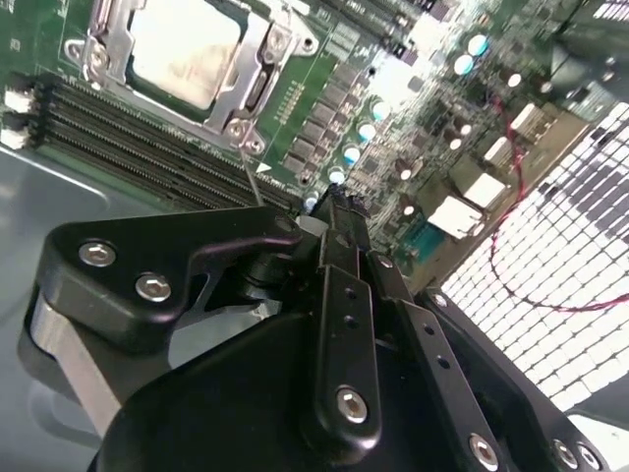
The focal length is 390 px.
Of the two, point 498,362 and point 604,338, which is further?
point 604,338

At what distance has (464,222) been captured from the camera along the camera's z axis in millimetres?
194

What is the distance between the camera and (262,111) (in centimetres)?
19.3

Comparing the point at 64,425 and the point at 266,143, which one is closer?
the point at 266,143

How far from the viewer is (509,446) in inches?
3.32

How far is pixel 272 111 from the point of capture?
19.4 cm

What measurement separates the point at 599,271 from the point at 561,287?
0.014 meters

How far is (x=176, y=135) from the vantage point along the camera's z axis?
20.1 centimetres

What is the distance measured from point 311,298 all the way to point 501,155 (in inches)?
5.57

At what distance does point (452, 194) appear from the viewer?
0.191 m

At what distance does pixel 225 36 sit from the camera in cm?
17.0

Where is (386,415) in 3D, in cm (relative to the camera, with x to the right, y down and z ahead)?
(1.4, 3.3, 7.2)

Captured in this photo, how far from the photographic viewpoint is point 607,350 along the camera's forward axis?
4.63 inches

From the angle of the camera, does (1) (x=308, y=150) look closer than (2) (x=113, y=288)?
No

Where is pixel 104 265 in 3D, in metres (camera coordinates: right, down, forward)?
(-0.037, 0.005, 0.068)

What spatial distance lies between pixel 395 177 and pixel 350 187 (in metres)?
0.025

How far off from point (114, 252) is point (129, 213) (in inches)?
6.19

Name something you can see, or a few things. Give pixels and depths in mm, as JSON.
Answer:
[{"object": "cpu", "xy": [184, 47], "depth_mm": 172}, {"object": "thin metal lever rod", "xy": [255, 188], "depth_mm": 212}]
